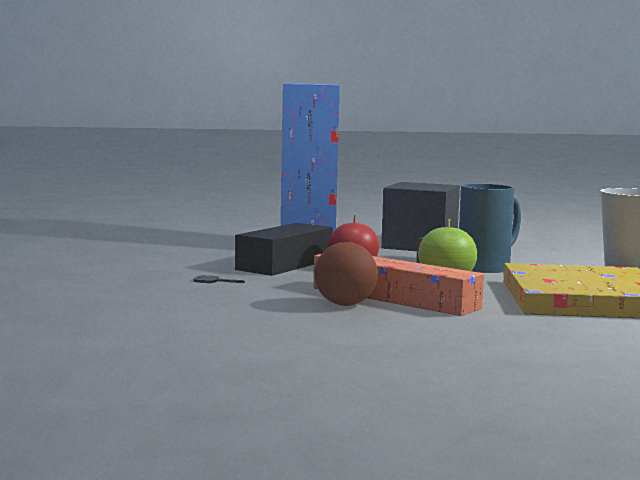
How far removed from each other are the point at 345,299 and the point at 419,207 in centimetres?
38.2

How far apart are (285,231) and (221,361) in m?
0.43

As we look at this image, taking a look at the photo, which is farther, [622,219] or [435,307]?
[622,219]

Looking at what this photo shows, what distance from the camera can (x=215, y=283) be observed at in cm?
111.0

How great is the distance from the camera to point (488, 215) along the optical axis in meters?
1.20

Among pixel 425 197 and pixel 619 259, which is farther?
pixel 425 197

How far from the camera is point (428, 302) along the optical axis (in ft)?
3.29

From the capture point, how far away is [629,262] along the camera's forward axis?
1162 millimetres

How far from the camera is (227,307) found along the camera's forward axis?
1.00 meters

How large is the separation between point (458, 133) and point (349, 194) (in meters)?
2.67

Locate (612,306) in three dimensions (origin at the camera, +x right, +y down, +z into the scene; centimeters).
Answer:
(30.0, 6.8, 98.9)

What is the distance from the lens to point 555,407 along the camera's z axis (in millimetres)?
710

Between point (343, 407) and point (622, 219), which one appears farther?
point (622, 219)

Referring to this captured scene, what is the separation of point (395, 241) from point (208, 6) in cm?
324.5

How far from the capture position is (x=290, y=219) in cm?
130.2

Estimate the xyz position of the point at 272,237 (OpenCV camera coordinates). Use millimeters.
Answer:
(-57, -3, 1167)

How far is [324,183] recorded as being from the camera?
1.29m
